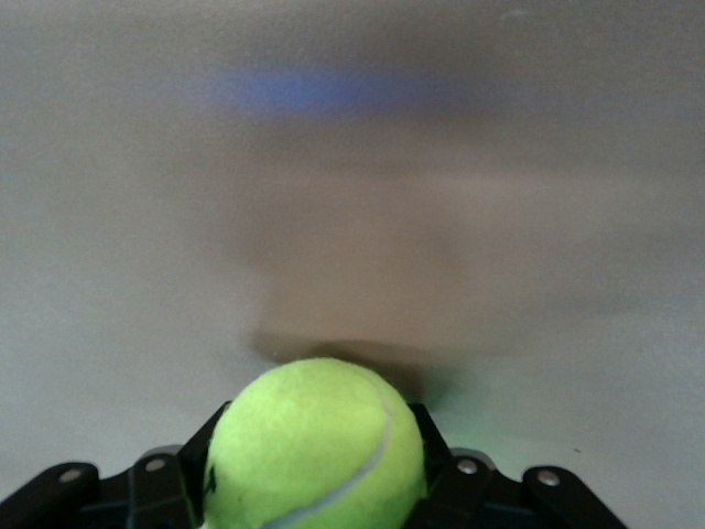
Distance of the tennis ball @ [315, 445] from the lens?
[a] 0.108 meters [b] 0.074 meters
[a]
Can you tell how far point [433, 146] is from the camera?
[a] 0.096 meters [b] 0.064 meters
[a]
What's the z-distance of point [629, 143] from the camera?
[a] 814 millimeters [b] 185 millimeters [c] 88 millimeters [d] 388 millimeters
[c]
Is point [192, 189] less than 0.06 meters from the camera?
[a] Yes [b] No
[b]
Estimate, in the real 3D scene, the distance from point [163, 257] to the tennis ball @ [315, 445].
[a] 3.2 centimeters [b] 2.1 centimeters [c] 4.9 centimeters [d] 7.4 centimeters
[d]
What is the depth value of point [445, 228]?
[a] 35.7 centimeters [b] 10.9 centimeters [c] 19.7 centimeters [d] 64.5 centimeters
[b]
